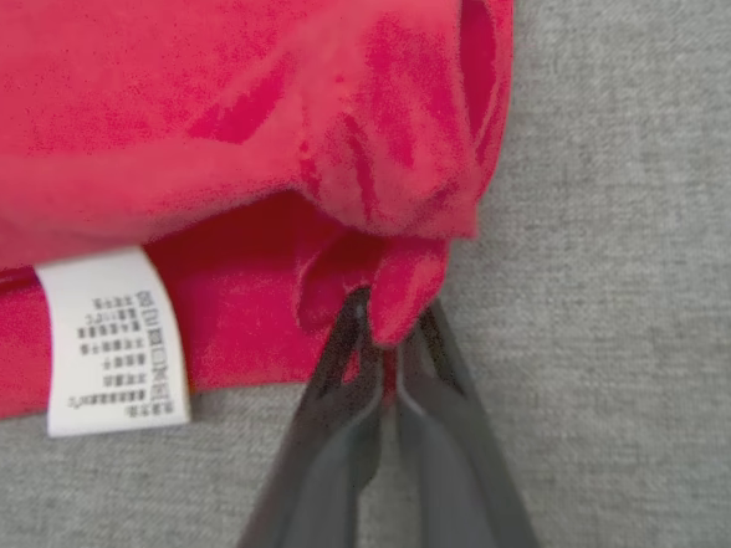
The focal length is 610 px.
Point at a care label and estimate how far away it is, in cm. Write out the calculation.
Pixel: (114, 342)
Edge pixels: (103, 255), (120, 430)
Size in pixels = sqrt((120 - 103)**2 + (430 - 255)**2) = 176 px
Actual size ~ 3.0 cm
Distance from the camera = focal length * actual size / size in pixels = 610 * 3.0 / 176 = 10.4 cm
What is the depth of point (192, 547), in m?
0.094
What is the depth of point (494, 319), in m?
0.093
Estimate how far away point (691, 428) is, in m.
0.084
